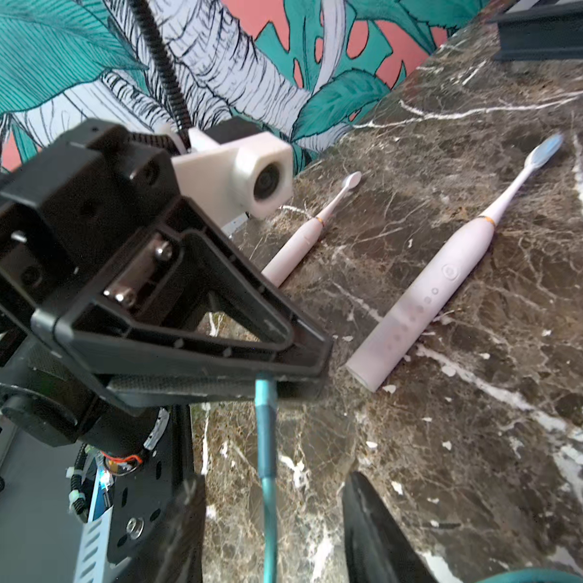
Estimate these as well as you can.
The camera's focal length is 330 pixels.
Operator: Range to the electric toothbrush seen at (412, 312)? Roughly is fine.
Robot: 210 millimeters
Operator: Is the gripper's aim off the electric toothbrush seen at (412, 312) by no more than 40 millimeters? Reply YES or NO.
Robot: NO
